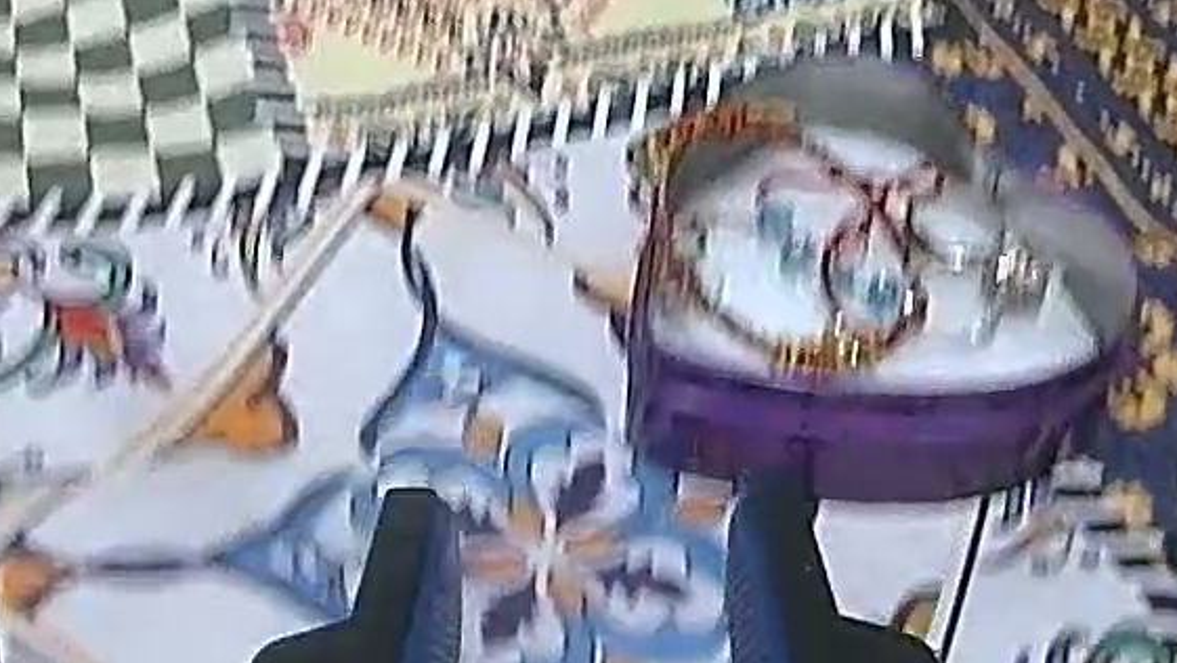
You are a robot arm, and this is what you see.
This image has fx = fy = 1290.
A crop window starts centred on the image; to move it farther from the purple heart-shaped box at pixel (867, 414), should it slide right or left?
left
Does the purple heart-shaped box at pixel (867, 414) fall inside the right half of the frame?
yes
